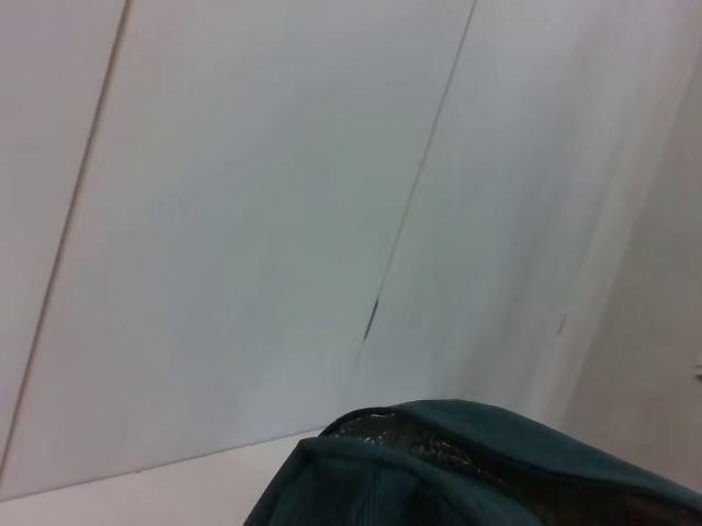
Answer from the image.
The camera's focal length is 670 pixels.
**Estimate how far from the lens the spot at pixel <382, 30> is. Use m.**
Its depth is about 0.548 meters.

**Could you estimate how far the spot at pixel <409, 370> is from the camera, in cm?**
About 81.7 centimeters.

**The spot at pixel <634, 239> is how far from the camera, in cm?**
It's about 153.3 centimeters away.

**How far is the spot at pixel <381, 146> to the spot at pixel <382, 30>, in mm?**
That's roughly 100 millimeters.

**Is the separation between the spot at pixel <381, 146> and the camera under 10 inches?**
nope

